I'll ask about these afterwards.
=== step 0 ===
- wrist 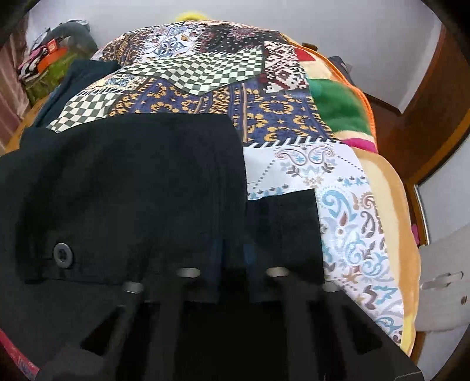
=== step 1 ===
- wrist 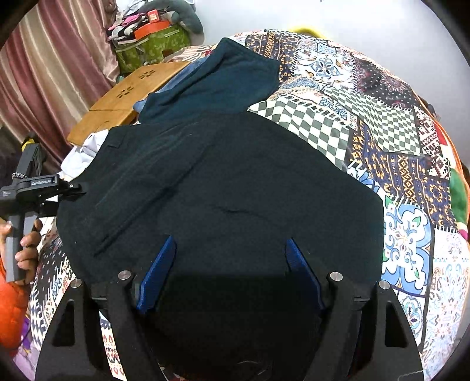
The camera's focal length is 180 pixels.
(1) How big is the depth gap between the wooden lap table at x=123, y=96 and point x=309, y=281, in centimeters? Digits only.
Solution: 43.1
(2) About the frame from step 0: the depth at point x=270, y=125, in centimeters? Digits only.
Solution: 17.7
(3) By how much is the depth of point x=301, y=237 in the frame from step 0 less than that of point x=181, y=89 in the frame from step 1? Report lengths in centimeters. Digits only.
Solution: 23.4
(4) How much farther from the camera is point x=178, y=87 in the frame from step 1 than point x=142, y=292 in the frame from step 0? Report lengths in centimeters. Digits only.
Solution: 28.1
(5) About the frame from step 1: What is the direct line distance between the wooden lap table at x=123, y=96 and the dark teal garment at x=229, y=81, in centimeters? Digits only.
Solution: 42.8
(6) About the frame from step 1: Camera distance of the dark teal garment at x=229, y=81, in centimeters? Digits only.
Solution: 34.7
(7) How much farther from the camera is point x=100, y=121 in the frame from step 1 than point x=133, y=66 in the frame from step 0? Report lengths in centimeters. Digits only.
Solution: 20.9
